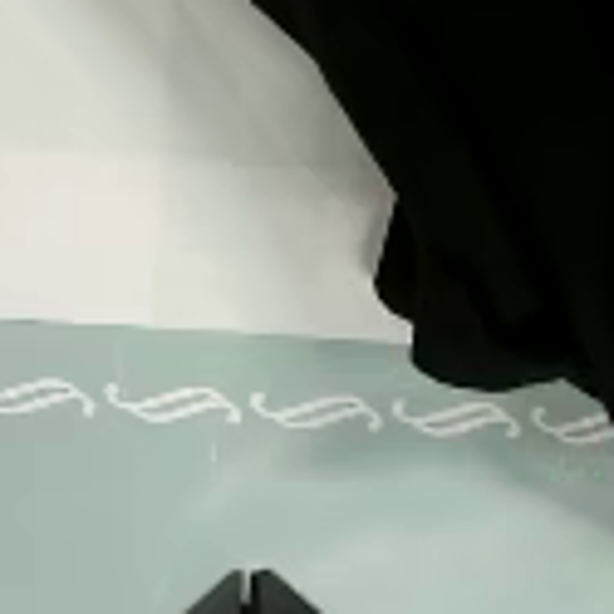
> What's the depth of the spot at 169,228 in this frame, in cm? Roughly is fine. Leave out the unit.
28
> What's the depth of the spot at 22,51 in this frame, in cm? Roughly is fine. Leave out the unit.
26
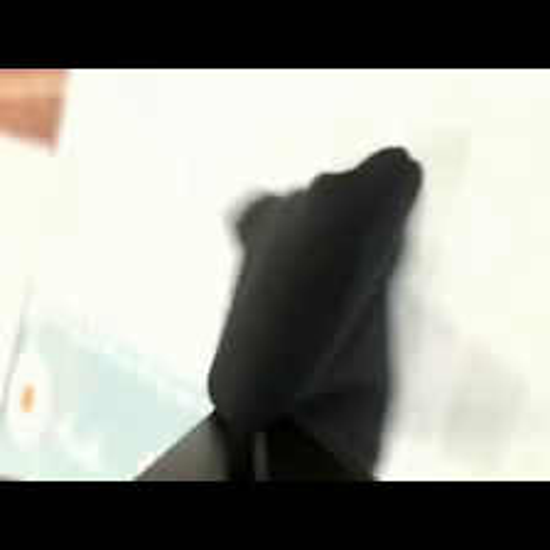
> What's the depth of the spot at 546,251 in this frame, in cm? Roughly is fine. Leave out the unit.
34
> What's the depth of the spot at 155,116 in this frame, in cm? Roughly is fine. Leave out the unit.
64
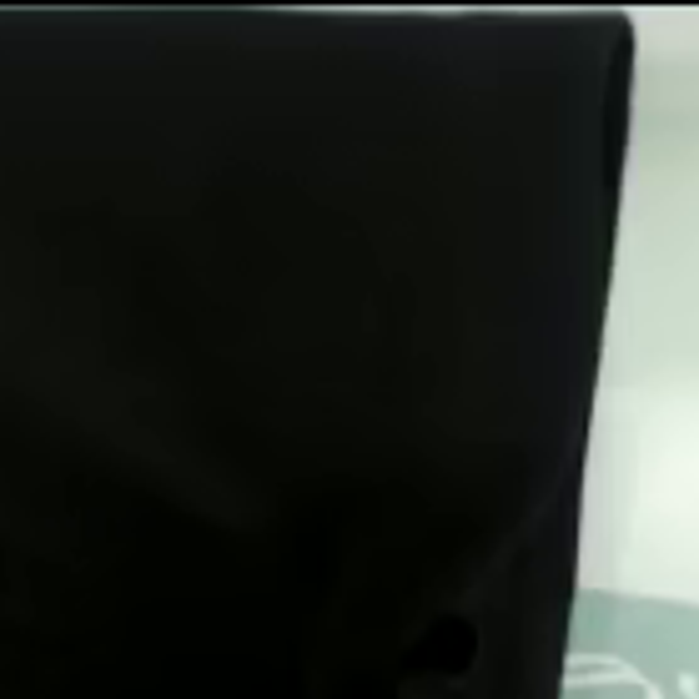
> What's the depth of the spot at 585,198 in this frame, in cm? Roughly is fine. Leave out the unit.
18
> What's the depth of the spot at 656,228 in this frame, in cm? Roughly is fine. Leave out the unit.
17
